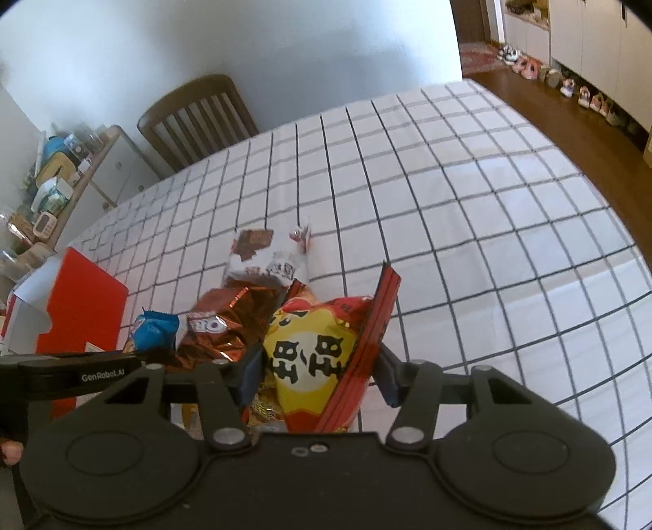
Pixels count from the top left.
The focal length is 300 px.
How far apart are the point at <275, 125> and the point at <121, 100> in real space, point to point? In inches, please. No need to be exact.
24 inches

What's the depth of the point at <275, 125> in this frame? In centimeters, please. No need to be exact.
101 centimeters

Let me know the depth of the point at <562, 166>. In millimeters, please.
219 millimeters

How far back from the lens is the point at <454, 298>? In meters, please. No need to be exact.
0.20 meters

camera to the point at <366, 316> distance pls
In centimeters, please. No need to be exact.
12 centimeters

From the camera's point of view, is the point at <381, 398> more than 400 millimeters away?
no

